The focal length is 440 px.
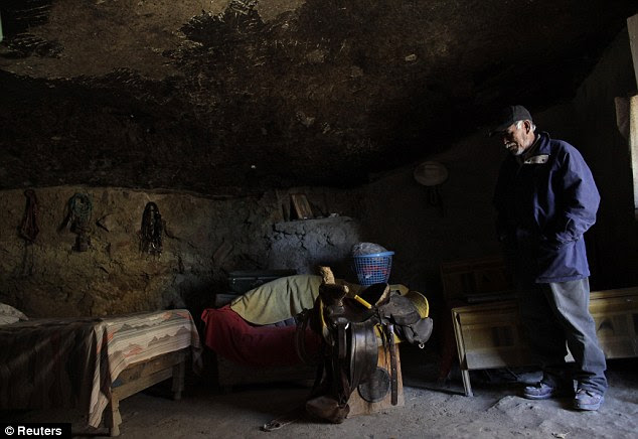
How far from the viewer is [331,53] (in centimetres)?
337

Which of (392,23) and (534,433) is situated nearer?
(534,433)

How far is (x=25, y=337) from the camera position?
2.66m

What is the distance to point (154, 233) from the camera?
4.57 metres

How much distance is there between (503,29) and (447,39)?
41 centimetres

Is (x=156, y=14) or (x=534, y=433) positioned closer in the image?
(x=534, y=433)

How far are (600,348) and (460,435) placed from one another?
1.03 m

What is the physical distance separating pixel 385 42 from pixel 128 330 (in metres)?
2.73

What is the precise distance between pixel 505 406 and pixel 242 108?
10.0 ft

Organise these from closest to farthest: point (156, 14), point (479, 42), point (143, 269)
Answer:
point (156, 14) < point (479, 42) < point (143, 269)

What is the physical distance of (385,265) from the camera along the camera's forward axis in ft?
12.8

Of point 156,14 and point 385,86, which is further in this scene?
point 385,86

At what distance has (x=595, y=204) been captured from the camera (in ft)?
8.26

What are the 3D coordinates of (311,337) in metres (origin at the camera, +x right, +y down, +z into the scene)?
(-0.06, 0.88, 3.26)

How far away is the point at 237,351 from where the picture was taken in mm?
3539

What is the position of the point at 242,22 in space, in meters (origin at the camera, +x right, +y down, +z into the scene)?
(-0.52, -1.33, 2.95)

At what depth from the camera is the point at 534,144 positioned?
8.93 ft

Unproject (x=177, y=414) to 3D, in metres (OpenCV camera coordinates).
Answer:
(-1.01, 1.39, 3.10)

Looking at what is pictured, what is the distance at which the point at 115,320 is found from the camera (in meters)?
2.75

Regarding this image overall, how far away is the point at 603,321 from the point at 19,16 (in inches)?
158

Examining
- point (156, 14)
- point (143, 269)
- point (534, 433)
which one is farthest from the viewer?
point (143, 269)

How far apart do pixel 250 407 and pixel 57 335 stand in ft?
4.43

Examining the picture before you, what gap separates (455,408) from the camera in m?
2.76
